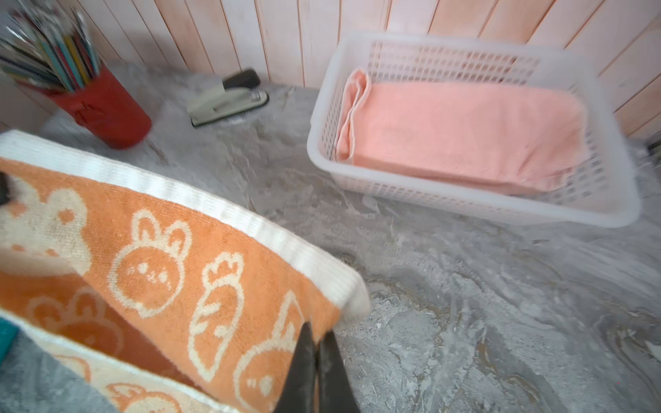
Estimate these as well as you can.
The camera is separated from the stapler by 0.43 meters.
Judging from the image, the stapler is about 0.14 meters long.
